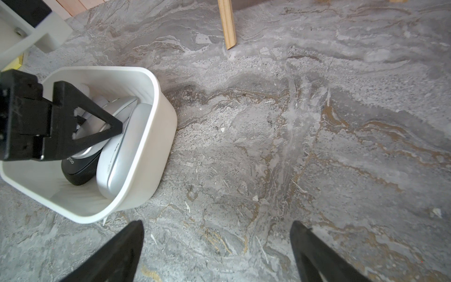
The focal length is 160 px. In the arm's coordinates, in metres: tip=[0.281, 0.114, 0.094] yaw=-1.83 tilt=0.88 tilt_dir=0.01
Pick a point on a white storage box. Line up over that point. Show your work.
White storage box: at (38, 178)
Going straight down, the gripper lands at: (241, 218)
Error right in the picture ≈ -0.259 m
Error up in the picture ≈ 0.040 m
Picture right, in the arm's axes = (cos(yaw), sin(yaw)) = (cos(-1.83), sin(-1.83)) = (-0.256, -0.967)
Picture up, in the arm's axes = (-sin(yaw), cos(yaw)) = (0.967, -0.256)
Move = error right · picture right + error up · picture up = -0.259 · (-0.256, -0.967) + 0.040 · (0.967, -0.256) = (0.105, 0.240) m
Goal = tip + move = (0.281, 0.114) + (0.105, 0.240) = (0.386, 0.354) m
Length of the move = √(0.105² + 0.240²) = 0.262 m
Lined up to begin with (within 0.02 m)? 0.262 ≥ 0.02, so no
